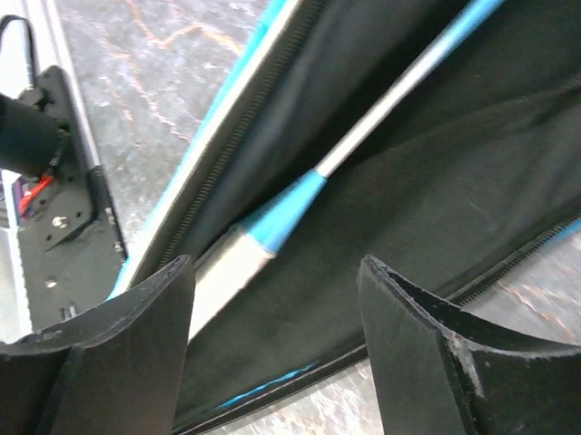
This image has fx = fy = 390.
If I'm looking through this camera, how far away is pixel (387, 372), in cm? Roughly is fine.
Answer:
Maybe 11 cm.
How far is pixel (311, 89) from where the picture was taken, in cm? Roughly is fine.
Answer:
That's 18 cm.
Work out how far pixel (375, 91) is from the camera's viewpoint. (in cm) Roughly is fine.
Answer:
19 cm, roughly.
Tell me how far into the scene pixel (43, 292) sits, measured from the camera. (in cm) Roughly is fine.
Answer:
Roughly 34 cm from the viewpoint.
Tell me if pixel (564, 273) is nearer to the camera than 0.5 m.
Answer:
Yep
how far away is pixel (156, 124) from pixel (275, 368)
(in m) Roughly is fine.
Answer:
Just about 0.22 m.
